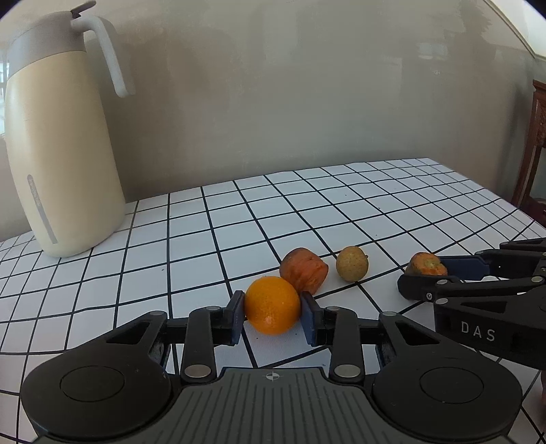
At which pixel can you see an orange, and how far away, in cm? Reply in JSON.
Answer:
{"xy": [272, 305], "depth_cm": 13.4}

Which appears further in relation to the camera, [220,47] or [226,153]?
[226,153]

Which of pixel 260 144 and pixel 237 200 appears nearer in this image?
pixel 237 200

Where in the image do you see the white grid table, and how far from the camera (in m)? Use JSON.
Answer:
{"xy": [212, 239], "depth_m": 0.245}

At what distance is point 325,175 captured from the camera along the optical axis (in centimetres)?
37.3

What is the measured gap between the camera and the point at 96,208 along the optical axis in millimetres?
226

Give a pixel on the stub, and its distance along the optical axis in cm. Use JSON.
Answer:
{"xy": [426, 264], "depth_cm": 16.7}

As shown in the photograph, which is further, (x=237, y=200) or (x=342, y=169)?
(x=342, y=169)

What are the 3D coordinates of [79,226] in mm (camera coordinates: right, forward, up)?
(-204, 213, 10)

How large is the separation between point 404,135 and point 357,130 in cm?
12.7

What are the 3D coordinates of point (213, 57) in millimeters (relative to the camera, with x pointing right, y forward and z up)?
(-82, 285, 248)

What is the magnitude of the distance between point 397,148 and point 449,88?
0.775ft

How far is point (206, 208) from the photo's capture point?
0.296 metres

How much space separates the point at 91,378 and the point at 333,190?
32.7 centimetres

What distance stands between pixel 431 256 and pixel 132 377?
0.201 metres

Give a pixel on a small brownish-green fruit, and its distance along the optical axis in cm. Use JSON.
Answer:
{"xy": [352, 263], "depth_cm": 18.1}

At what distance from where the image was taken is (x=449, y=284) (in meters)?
0.124

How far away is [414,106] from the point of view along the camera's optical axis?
42.0 cm

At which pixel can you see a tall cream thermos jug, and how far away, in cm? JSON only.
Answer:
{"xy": [61, 150], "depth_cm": 17.3}

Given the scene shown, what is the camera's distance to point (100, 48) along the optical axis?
0.705ft

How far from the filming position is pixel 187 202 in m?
0.313

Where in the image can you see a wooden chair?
(534,150)

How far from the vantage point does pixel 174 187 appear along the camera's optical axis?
36.6 centimetres
